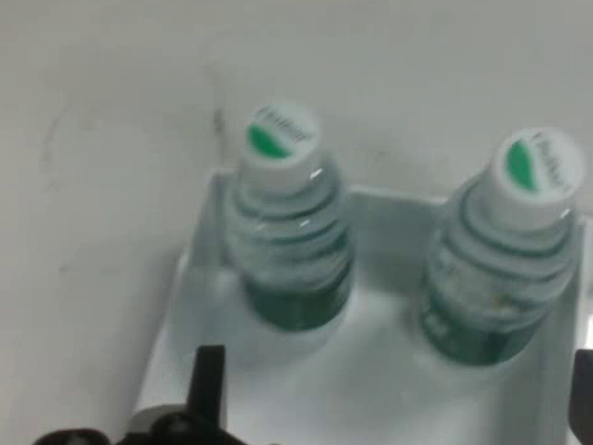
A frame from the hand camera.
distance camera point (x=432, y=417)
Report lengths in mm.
About 424 mm from the camera.
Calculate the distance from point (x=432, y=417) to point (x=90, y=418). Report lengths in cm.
About 19.0 cm, straight-line.
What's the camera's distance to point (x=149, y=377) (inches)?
It's about 14.2 in away.
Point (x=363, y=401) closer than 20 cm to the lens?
No
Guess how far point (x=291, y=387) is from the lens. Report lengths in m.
About 0.436 m.
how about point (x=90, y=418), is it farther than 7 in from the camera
Yes
